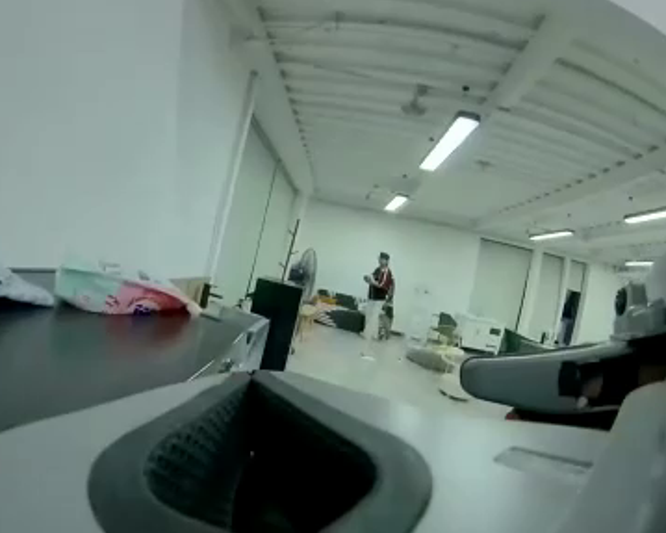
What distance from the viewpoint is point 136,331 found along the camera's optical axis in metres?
0.339

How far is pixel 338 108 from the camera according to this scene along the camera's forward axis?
2674mm

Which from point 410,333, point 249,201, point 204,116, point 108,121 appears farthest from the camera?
point 410,333

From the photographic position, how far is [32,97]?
39.4 cm

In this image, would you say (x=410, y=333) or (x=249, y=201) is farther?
(x=410, y=333)

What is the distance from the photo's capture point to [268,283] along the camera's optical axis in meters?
2.202

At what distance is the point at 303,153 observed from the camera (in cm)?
389.8

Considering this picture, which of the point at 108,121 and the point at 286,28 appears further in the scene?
the point at 286,28

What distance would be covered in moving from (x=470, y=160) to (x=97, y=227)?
12.366 ft

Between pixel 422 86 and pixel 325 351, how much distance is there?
340.8 cm

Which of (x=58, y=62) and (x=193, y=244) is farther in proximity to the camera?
(x=193, y=244)

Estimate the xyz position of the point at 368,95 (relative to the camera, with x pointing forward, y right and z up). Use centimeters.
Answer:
(238.4, 39.6, 155.9)

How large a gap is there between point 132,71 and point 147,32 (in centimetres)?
19.8

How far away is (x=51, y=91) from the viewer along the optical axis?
44.5 cm

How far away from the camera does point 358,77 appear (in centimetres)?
212.9

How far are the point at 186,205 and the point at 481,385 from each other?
1588mm

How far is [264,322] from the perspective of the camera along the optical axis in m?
1.829

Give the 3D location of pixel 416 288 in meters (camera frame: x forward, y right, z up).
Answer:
(5.727, 1.656, -0.447)

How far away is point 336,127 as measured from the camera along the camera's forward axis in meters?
3.097

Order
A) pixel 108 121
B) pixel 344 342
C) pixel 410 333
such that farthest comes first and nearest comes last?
1. pixel 410 333
2. pixel 344 342
3. pixel 108 121

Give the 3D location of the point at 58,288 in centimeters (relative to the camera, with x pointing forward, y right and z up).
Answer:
(29.2, -40.3, -4.7)

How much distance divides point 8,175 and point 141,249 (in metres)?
0.716

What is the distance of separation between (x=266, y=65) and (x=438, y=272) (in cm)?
494.2
